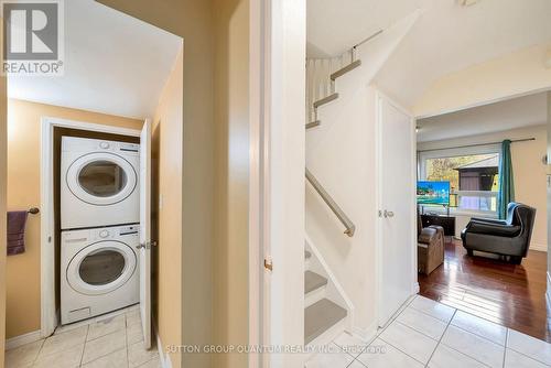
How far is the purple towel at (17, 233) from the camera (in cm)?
154.5
